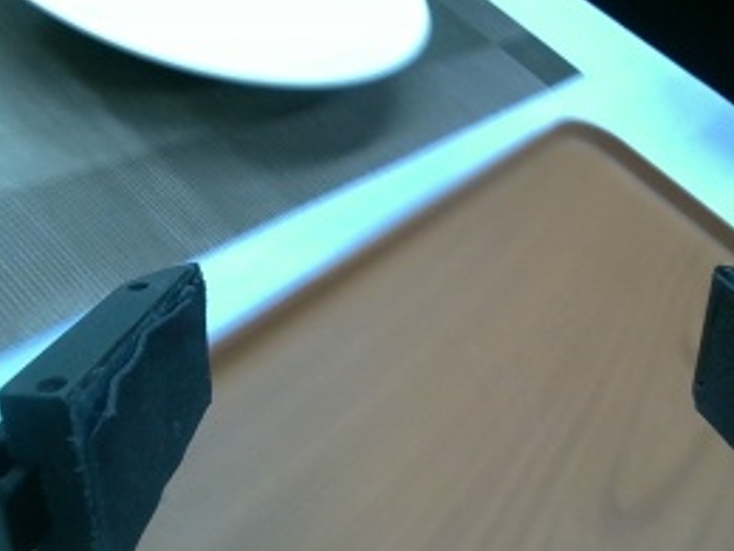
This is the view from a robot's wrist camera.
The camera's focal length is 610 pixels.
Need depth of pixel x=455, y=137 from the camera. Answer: 31.6 centimetres
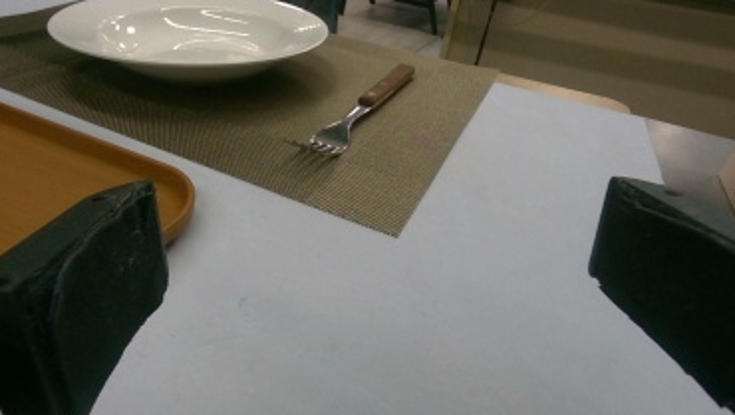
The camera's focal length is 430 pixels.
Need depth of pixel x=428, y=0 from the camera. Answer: 313.5 centimetres
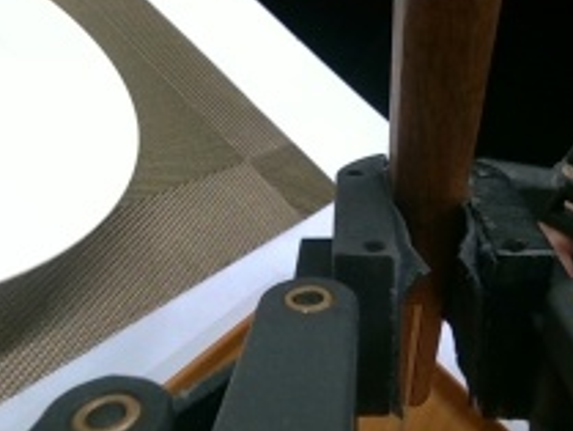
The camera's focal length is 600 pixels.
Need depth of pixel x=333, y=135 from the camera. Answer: 43.7 centimetres
